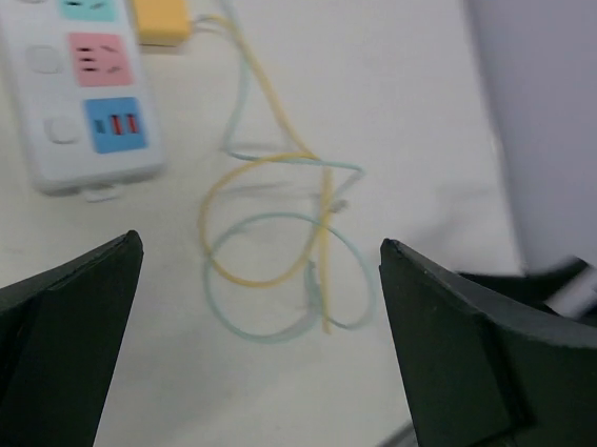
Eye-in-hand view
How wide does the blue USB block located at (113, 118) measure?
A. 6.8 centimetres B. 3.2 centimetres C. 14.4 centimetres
B. 3.2 centimetres
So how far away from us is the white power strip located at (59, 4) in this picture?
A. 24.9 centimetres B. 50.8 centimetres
A. 24.9 centimetres
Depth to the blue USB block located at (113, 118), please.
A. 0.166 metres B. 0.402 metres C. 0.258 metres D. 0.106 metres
C. 0.258 metres
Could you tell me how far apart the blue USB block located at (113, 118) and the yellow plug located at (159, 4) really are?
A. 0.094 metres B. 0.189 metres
A. 0.094 metres
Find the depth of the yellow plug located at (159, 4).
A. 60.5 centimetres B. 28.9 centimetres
B. 28.9 centimetres
